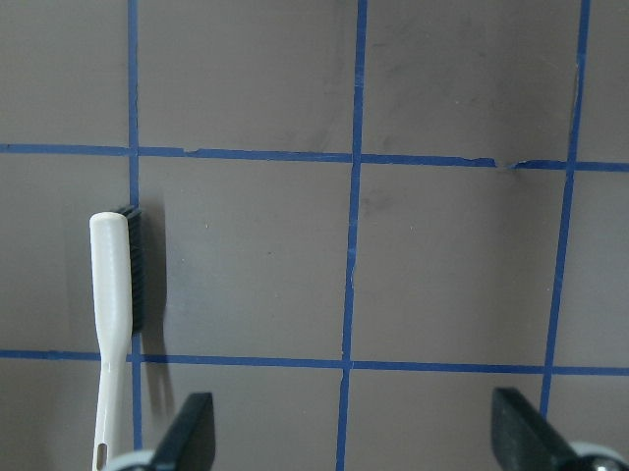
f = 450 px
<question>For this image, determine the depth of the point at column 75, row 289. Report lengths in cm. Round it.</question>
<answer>52 centimetres.</answer>
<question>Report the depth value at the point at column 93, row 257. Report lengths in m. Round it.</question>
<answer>0.46 metres.</answer>
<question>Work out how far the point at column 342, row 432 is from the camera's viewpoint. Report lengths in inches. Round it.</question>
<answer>21 inches.</answer>
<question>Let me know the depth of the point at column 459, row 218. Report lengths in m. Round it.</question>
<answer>0.51 metres.</answer>
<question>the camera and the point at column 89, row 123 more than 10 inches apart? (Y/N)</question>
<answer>Y.</answer>
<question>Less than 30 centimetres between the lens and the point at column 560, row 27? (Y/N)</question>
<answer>N.</answer>
